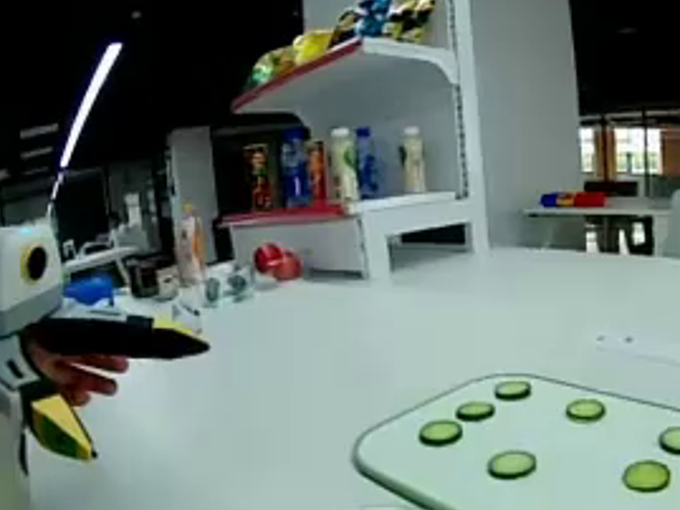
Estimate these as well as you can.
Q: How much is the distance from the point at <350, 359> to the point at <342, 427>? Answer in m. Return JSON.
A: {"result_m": 0.186}
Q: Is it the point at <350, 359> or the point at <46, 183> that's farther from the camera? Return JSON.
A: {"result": "point at <46, 183>"}
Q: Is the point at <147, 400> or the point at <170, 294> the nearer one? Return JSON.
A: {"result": "point at <147, 400>"}
